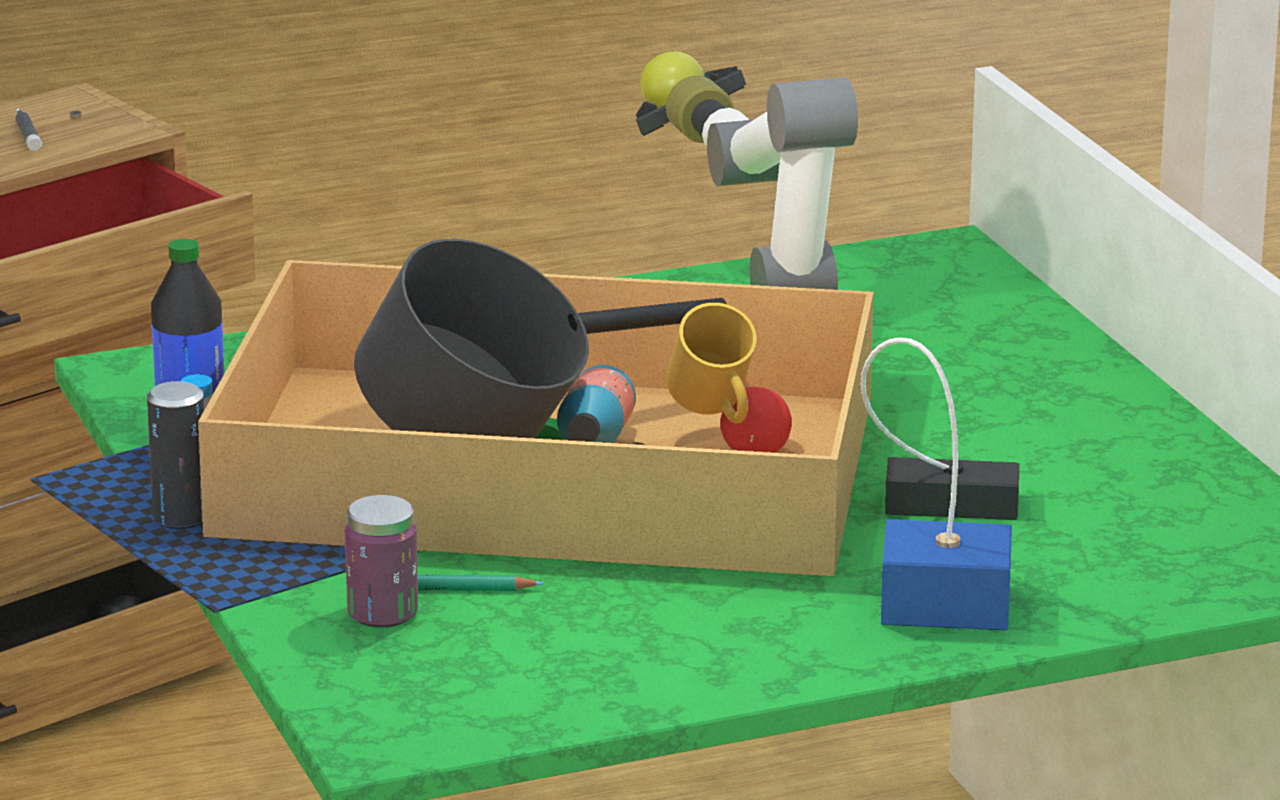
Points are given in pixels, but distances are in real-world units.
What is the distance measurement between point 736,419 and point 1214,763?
682 millimetres

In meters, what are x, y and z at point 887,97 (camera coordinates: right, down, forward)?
(0.418, -0.511, 7.163)

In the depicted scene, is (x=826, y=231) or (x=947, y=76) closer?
(x=826, y=231)

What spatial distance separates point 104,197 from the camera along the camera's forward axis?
511.5cm

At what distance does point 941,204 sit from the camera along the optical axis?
6.72m

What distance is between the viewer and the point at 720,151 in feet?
14.94

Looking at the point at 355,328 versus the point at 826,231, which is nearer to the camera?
the point at 355,328

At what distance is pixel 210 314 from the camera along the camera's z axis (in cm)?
415.4

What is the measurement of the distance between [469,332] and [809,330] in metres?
0.35

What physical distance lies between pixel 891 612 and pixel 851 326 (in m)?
0.49

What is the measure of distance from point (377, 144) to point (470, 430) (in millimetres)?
2963

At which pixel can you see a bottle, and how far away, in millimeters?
(597, 405), 4093 millimeters

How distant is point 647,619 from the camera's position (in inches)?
152.58

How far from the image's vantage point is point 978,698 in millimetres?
4940

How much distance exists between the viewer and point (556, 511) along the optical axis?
3961 mm

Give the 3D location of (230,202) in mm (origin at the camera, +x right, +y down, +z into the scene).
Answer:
(-478, -231, 4955)

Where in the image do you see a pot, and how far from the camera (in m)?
(481, 342), 4.207 m

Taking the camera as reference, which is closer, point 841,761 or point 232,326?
point 841,761

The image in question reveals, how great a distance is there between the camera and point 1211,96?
229.85 inches
